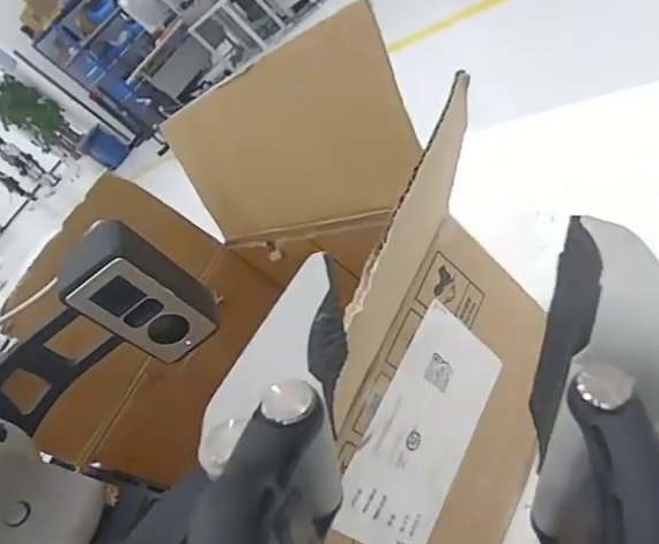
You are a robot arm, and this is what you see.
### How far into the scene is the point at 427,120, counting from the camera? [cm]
221.6 cm

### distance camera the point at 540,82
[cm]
177.0 cm

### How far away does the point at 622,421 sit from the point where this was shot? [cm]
6.8 cm

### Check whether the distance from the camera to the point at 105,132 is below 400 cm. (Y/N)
N

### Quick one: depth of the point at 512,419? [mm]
346 mm

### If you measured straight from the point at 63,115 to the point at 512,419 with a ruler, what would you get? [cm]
742.4 cm

